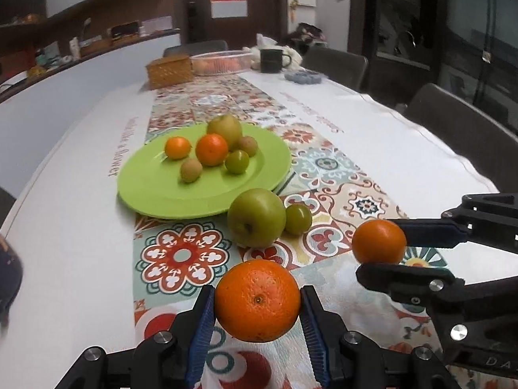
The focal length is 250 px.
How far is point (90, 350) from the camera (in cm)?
6.4
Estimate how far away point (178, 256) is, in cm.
21.1
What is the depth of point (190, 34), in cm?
161.4
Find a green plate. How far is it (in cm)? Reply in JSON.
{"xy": [165, 194], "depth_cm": 26.2}
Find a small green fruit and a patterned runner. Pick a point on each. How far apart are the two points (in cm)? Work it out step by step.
Small green fruit: at (297, 218), depth ~ 20.9 cm
Patterned runner: at (180, 258), depth ~ 20.9 cm
Offset across the image ~ 10.9 cm
Depth offset = 20.9 - 20.9 = 0.0 cm
Distance = sqrt(offset across the image**2 + depth offset**2) = sqrt(10.9**2 + 0.0**2) = 10.9 cm
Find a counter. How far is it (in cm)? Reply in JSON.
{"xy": [61, 237], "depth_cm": 22.9}
